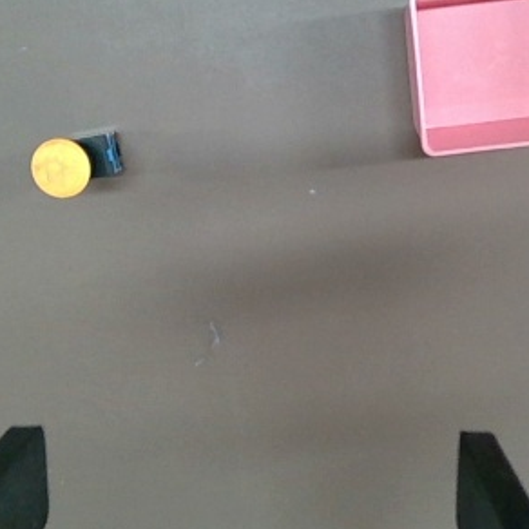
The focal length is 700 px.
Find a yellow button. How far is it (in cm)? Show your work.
Pixel: (60, 165)
Opposite edges: (39, 147), (82, 190)
Size in pixels = sqrt((82 - 39)^2 + (190 - 147)^2) = 61 px
Physical size ≈ 4.0 cm
Depth = focal length * physical size / size in pixels = 700 * 4.0 / 61 = 45.9 cm
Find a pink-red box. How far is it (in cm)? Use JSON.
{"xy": [520, 60], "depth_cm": 52.2}
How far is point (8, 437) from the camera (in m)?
0.14
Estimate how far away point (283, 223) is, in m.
0.54
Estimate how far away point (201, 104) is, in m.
0.52
